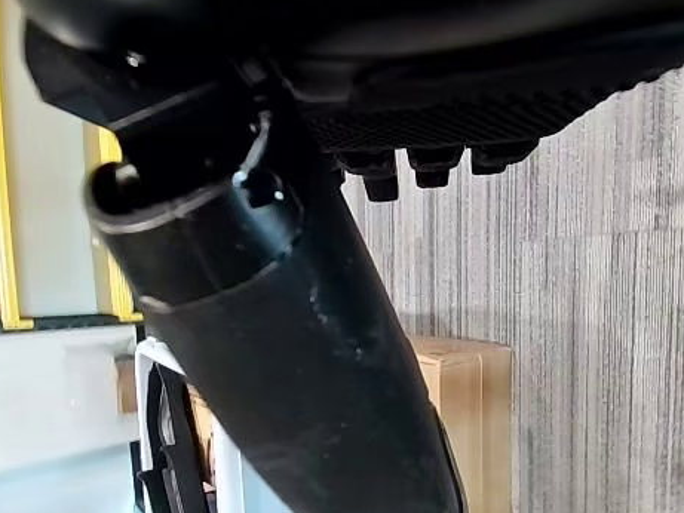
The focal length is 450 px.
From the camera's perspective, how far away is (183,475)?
0.621 metres

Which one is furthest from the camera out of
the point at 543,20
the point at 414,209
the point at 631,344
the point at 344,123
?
the point at 414,209

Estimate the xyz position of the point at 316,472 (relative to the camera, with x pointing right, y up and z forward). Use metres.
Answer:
(-0.004, -0.035, 0.071)

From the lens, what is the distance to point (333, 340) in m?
0.063

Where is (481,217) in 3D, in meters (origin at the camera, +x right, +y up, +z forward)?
(0.255, 0.072, 0.822)

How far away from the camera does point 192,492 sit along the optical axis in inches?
23.93

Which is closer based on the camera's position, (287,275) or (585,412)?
(287,275)

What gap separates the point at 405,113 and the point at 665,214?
2.181ft

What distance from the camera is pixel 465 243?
852mm

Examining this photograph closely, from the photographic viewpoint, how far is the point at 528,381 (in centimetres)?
72.8

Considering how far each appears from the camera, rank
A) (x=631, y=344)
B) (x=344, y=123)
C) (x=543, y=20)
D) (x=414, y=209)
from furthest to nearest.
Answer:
(x=414, y=209) > (x=631, y=344) > (x=344, y=123) > (x=543, y=20)

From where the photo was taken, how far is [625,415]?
1.970 ft

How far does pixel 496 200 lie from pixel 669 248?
293 millimetres

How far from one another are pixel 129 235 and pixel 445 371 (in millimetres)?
645

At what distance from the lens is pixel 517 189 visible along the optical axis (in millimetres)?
764

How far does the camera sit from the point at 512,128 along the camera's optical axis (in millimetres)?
72

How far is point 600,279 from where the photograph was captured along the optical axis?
0.643 meters

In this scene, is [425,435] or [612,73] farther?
[425,435]

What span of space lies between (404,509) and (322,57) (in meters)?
0.073

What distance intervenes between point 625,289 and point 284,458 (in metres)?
0.684

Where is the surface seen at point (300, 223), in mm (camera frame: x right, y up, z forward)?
(-5, 4, 59)

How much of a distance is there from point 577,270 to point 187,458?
25.33 inches

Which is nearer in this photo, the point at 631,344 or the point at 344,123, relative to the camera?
the point at 344,123
